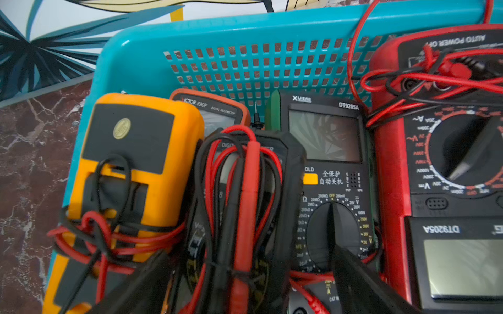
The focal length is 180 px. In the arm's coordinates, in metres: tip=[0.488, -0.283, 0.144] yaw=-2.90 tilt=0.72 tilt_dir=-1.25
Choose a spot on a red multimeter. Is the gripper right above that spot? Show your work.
Red multimeter: at (442, 208)
Going straight down, the gripper lands at: (251, 255)
Error right in the picture ≈ 0.124 m
Error up in the picture ≈ 0.022 m
Picture right, in the arm's axes = (cos(yaw), sin(yaw)) = (cos(-2.90), sin(-2.90)) = (-0.971, -0.239)
Picture up, in the arm's axes = (-sin(yaw), cos(yaw)) = (0.239, -0.971)
Move = error right · picture right + error up · picture up = 0.124 · (-0.971, -0.239) + 0.022 · (0.239, -0.971) = (-0.115, -0.051) m
New position = tip + move = (0.488, -0.283) + (-0.115, -0.051) = (0.373, -0.334) m
Length of the move = √((-0.115)² + (-0.051)²) = 0.126 m
Lined up (within 0.02 m)? 0.126 ≥ 0.02, so no
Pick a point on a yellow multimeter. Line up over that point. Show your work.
Yellow multimeter: at (147, 129)
Going straight down, the gripper lands at: (251, 255)
Error right in the picture ≈ -0.060 m
Error up in the picture ≈ 0.065 m
Picture right, in the arm's axes = (cos(yaw), sin(yaw)) = (cos(-2.90), sin(-2.90)) = (-0.971, -0.239)
Picture up, in the arm's axes = (-sin(yaw), cos(yaw)) = (0.239, -0.971)
Move = error right · picture right + error up · picture up = -0.060 · (-0.971, -0.239) + 0.065 · (0.239, -0.971) = (0.074, -0.049) m
New position = tip + move = (0.488, -0.283) + (0.074, -0.049) = (0.562, -0.332) m
Length of the move = √(0.074² + (-0.049)²) = 0.089 m
Lined up before moving (within 0.02 m)? 0.089 ≥ 0.02, so no
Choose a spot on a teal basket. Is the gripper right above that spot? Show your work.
Teal basket: at (238, 57)
Going straight down, the gripper lands at: (251, 255)
Error right in the picture ≈ -0.015 m
Error up in the picture ≈ 0.153 m
Picture right, in the arm's axes = (cos(yaw), sin(yaw)) = (cos(-2.90), sin(-2.90)) = (-0.971, -0.239)
Picture up, in the arm's axes = (-sin(yaw), cos(yaw)) = (0.239, -0.971)
Move = error right · picture right + error up · picture up = -0.015 · (-0.971, -0.239) + 0.153 · (0.239, -0.971) = (0.051, -0.145) m
New position = tip + move = (0.488, -0.283) + (0.051, -0.145) = (0.539, -0.428) m
Length of the move = √(0.051² + (-0.145)²) = 0.154 m
Lined up (within 0.02 m)? 0.154 ≥ 0.02, so no
